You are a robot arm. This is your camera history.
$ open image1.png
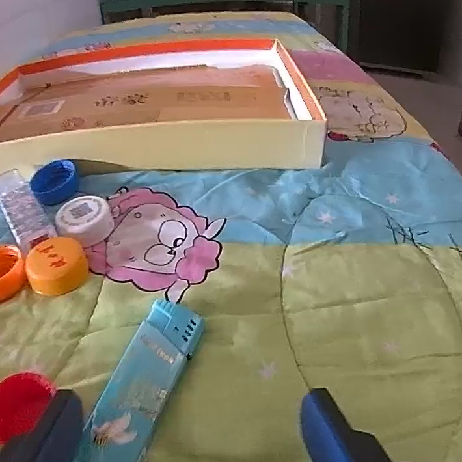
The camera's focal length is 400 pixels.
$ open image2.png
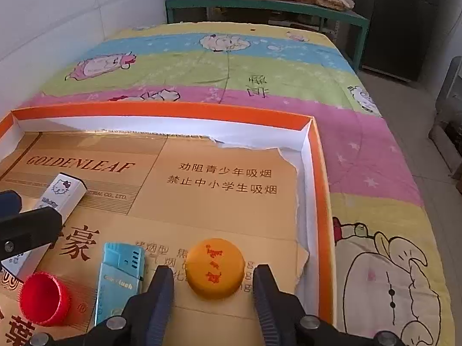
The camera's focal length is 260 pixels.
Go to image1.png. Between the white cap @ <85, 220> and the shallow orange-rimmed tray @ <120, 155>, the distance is 6.2 cm.
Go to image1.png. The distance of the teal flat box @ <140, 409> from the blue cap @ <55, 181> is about 17.0 cm.
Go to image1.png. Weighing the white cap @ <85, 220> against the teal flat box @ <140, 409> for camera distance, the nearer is the teal flat box.
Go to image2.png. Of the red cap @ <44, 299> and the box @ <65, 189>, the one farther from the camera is the box.
